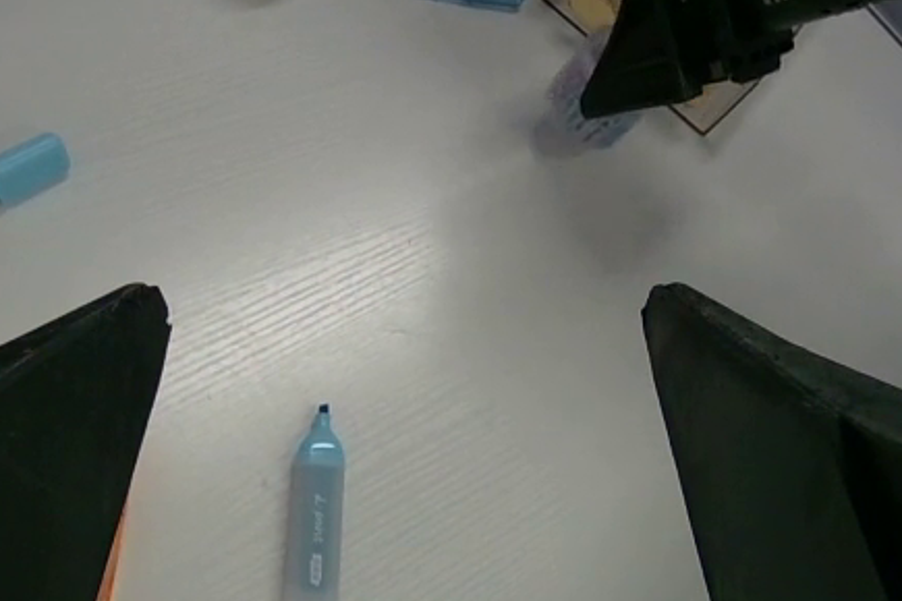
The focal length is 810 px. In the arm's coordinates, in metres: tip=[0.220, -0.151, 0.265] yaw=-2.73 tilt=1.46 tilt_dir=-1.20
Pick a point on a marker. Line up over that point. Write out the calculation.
Marker: at (314, 552)
Going straight down, the gripper lands at: (252, 548)
Gap right in the picture ≈ 0.025 m
Gap up in the picture ≈ -0.002 m
Picture right, in the arm's axes = (cos(yaw), sin(yaw)) = (cos(-2.73), sin(-2.73)) = (-0.916, -0.400)
Picture up, in the arm's axes = (-sin(yaw), cos(yaw)) = (0.400, -0.916)
Move = gap right × picture right + gap up × picture up = 0.025 × (-0.916, -0.400) + (-0.002) × (0.400, -0.916) = (-0.024, -0.008) m
Goal = tip + move = (0.220, -0.151) + (-0.024, -0.008) = (0.196, -0.159) m
Length of the move = √((-0.024)² + (-0.008)²) = 0.025 m
Lined up to begin with (within 0.02 m)? 0.025 ≥ 0.02, so no
